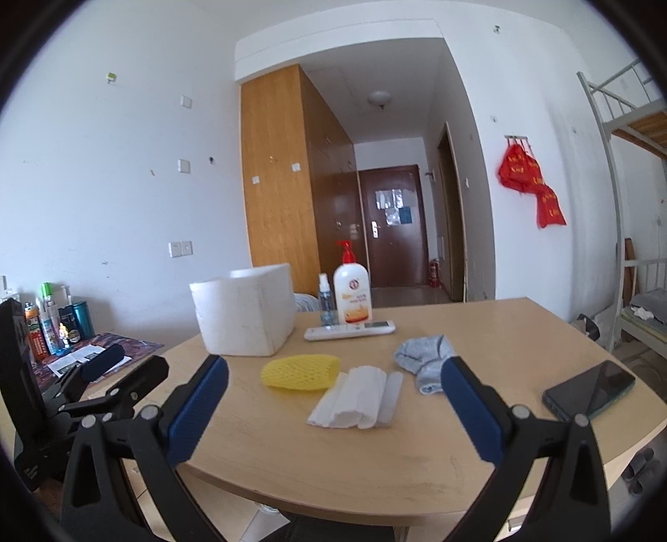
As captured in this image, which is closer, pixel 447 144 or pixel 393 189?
pixel 447 144

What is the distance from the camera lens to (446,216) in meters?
2.91

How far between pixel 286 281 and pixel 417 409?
1.317 feet

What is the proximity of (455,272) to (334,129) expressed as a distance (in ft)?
7.49

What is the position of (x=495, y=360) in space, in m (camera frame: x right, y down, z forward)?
(0.257, 0.122, 0.334)

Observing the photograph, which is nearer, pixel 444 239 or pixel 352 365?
pixel 352 365

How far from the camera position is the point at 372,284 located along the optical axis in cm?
438.7

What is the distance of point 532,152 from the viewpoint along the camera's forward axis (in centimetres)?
120.8

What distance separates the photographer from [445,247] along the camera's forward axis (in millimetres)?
3208

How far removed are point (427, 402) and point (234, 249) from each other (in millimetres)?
1806

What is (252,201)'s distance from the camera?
193.0 cm

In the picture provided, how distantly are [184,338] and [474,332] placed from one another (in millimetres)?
1429

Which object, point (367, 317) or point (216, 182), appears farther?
point (216, 182)

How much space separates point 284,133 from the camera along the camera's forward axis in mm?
1749

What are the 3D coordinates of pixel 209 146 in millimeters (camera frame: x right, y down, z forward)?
(-897, -983, 1477)

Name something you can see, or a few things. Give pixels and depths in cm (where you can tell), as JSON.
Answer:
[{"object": "grey sock", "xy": [424, 361], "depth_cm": 33.6}, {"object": "wooden table", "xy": [374, 457], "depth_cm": 20.6}, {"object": "yellow foam net", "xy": [299, 372]}, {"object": "folded white cloth", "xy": [357, 402], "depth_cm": 26.6}, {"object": "white foam box", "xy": [244, 313], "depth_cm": 45.9}, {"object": "dark phone", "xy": [588, 390]}]

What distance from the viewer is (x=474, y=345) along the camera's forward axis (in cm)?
40.0

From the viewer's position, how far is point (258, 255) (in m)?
2.02
